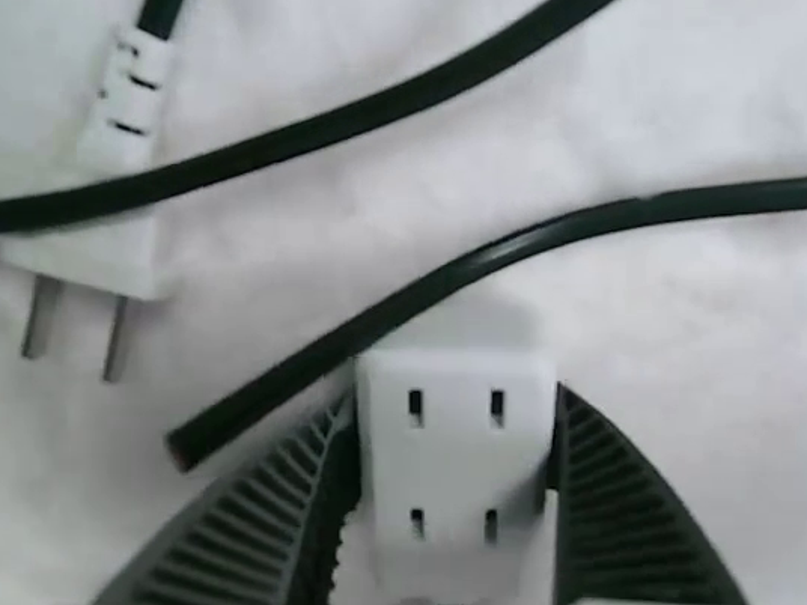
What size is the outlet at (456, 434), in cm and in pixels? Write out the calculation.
Real size ≈ 5.3 cm
Edges: (456, 298), (456, 604)
Size in the image = 604 − 298 = 306 px
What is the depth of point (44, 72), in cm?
10.8
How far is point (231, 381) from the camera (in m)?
0.127
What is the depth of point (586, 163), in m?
0.113
